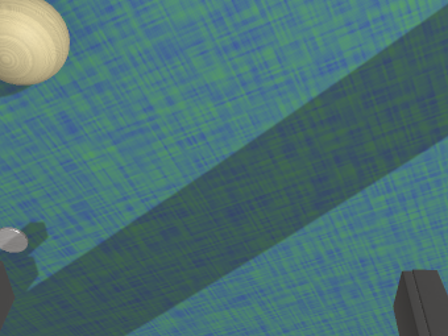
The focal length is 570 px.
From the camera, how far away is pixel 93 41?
0.28 meters

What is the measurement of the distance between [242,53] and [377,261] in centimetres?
16.6

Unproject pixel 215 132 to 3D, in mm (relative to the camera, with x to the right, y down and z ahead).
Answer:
(-4, -19, 305)

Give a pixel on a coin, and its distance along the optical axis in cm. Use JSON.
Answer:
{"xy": [11, 238], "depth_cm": 35.7}

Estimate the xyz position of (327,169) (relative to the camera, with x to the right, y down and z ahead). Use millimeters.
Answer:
(58, 1, 316)

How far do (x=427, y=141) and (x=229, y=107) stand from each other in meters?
0.11

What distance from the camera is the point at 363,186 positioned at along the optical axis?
322mm

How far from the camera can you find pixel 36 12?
242mm

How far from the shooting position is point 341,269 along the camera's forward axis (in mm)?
363

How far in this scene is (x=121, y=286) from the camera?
1.252ft

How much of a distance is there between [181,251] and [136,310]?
6.6cm

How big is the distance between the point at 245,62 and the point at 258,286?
0.533ft

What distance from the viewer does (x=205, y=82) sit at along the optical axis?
0.29 meters

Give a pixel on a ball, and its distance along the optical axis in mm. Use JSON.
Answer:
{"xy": [20, 38], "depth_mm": 238}

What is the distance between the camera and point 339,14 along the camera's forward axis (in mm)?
262

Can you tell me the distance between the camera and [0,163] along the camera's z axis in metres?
0.32
